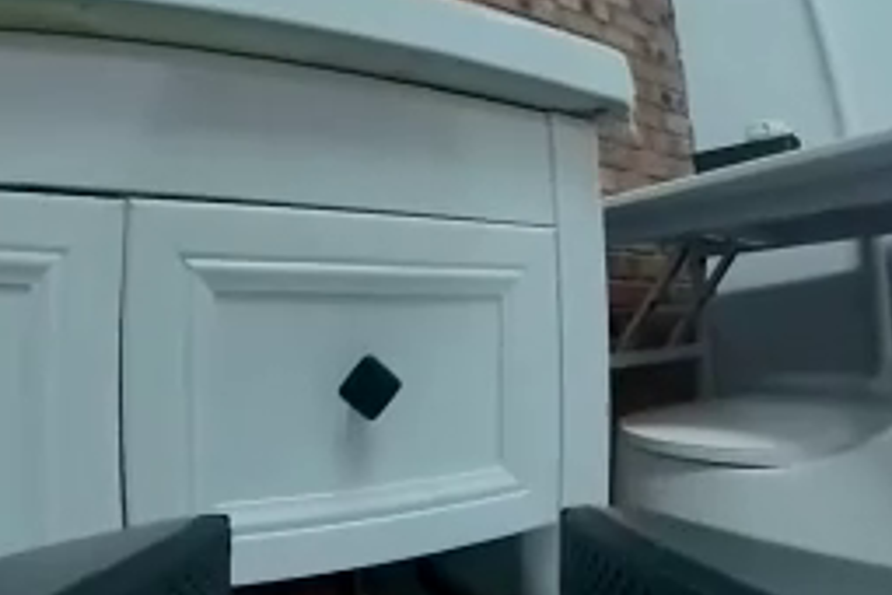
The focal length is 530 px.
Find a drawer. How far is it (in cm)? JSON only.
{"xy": [253, 313], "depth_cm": 29.2}
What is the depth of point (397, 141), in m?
0.34
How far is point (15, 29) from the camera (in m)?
0.26
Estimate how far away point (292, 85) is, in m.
0.32
